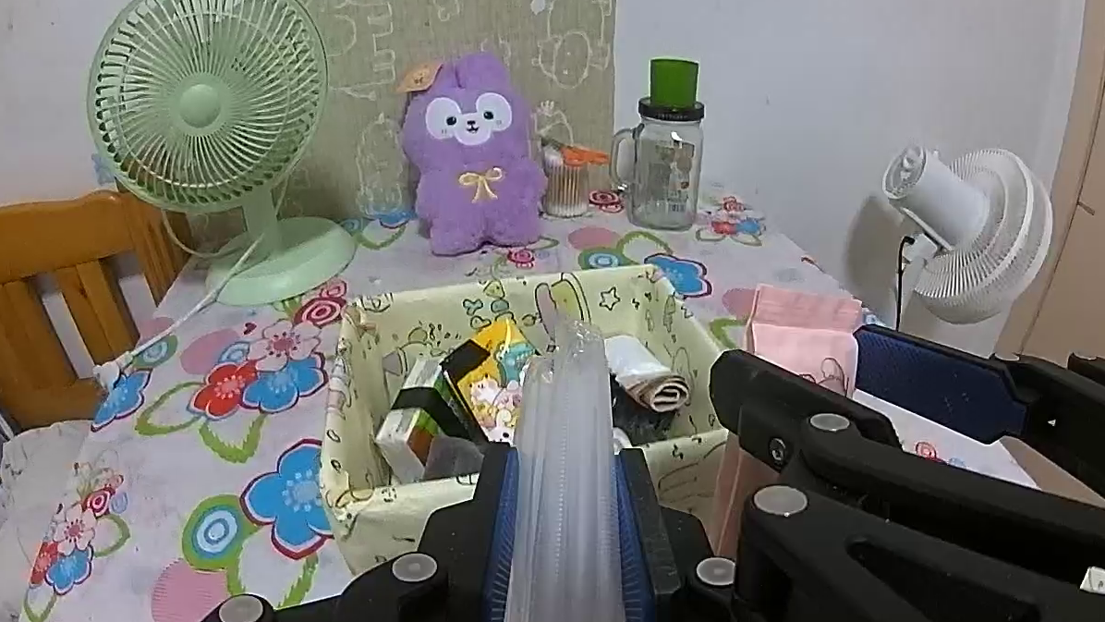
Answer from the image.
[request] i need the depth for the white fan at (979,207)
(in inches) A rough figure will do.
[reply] 26 in
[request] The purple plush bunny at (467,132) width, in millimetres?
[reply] 120 mm
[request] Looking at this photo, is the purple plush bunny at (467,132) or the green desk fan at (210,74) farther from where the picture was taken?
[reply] the purple plush bunny
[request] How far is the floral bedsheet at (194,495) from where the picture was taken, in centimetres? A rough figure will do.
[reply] 31 cm
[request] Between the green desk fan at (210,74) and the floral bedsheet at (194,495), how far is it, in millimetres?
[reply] 307 mm
